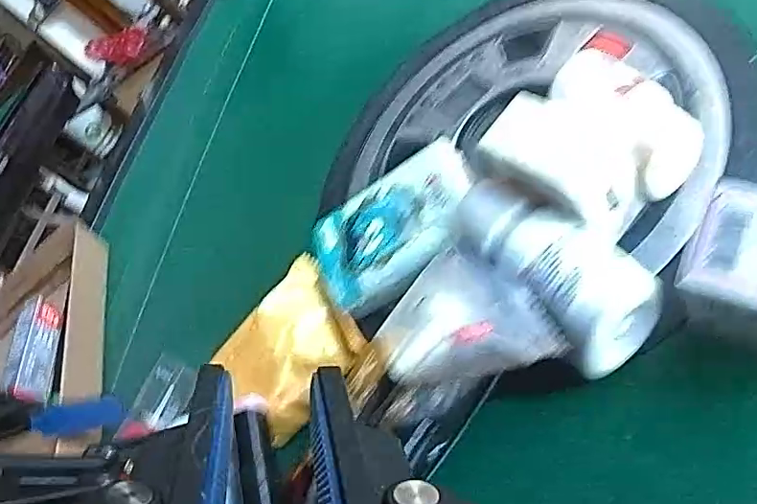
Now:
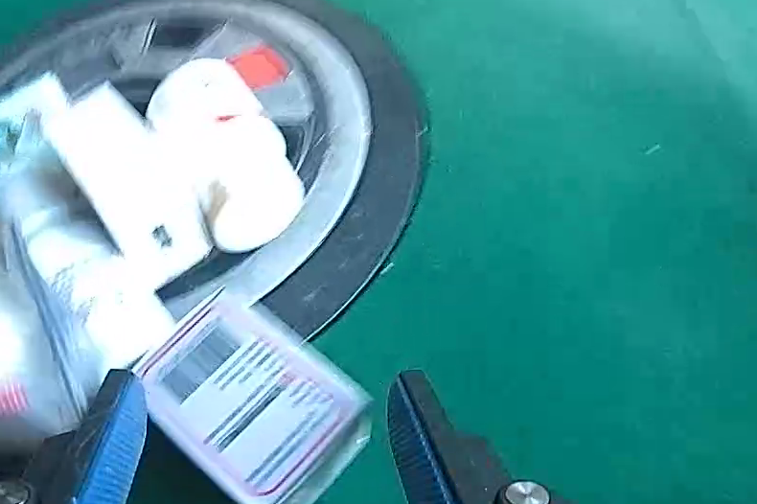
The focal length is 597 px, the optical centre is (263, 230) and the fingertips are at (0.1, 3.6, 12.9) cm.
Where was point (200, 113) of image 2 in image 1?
[603, 90]
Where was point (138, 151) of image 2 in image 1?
[574, 133]
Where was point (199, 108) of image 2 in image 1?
[600, 87]
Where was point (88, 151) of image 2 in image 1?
[535, 147]
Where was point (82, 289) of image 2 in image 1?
[568, 258]
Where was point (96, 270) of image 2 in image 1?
[572, 240]
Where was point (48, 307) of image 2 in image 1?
[538, 282]
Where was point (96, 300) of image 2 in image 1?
[580, 263]
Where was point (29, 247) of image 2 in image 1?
[507, 243]
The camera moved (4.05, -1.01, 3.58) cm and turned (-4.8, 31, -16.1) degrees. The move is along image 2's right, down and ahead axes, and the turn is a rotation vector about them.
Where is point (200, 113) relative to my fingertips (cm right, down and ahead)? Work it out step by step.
Same point in image 1: (603, 90)
Lens distortion: too large to triangulate
Depth by eye: about 17.7 cm
Right of the camera = (x - centre x) * depth / focal length = (200 - 263) * 17.7 / 597 = -1.9 cm
Down from the camera = (y - centre y) * depth / focal length = (113 - 230) * 17.7 / 597 = -3.5 cm
From the fingertips = (right, down, depth) - fingertips = (-1.9, -3.5, 17.7) - (0.1, 3.6, 12.9) = (-2.0, -7.1, 4.8) cm
Would the fingertips close on that exact spot? no
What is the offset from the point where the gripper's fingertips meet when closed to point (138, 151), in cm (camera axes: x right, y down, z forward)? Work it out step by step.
Same point in image 1: (574, 133)
Lens distortion: too large to triangulate
Depth by eye: about 16.1 cm
Right of the camera = (x - centre x) * depth / focal length = (138 - 263) * 16.1 / 597 = -3.4 cm
Down from the camera = (y - centre y) * depth / focal length = (151 - 230) * 16.1 / 597 = -2.1 cm
From the fingertips = (right, down, depth) - fingertips = (-3.4, -2.1, 16.1) - (0.1, 3.6, 12.9) = (-3.5, -5.7, 3.2) cm
Would the fingertips close on that exact spot? no
